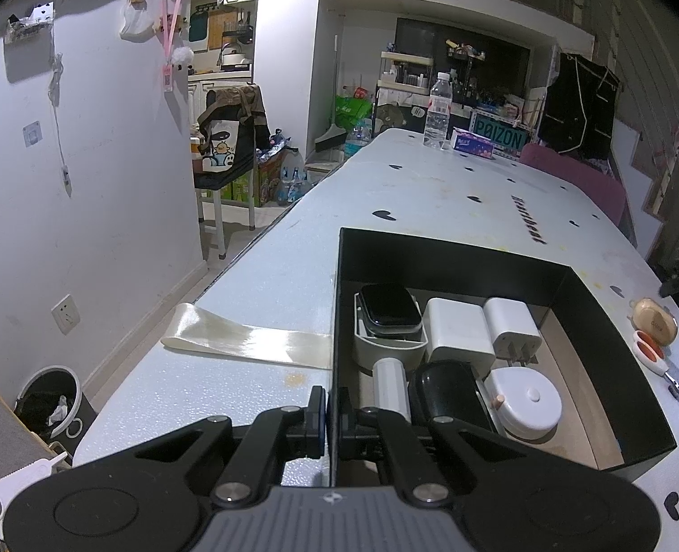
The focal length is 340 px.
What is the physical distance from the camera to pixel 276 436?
0.078m

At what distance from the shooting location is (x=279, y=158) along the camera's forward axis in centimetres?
211.5

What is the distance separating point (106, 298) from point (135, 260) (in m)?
0.174

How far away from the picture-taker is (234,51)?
196.6cm

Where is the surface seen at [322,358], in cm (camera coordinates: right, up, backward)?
(-1.1, -5.3, -21.4)

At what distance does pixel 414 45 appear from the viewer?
5.878 feet

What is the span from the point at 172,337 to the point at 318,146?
2.160 metres

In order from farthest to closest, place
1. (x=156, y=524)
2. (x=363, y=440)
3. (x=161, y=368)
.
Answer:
(x=161, y=368) > (x=363, y=440) > (x=156, y=524)

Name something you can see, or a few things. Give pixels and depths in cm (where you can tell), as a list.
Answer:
- water bottle [438,112]
- grey tray [390,353]: 19.2 cm
- black open box [609,363]: 16.9 cm
- white round case [526,404]: 17.4 cm
- tissue pack [472,143]: 86.0 cm
- white cylinder [391,386]: 17.5 cm

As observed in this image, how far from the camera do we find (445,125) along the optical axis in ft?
2.678

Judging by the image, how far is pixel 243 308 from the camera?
0.815 feet

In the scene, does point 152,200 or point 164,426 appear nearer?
point 164,426

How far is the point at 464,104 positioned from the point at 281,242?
1858 mm

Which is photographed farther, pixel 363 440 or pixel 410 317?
pixel 410 317

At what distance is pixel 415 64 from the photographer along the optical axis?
5.661 feet

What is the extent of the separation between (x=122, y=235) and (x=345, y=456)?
3.639ft

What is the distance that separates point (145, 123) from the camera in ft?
2.886

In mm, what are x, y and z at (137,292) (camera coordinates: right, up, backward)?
(-716, -39, -1042)
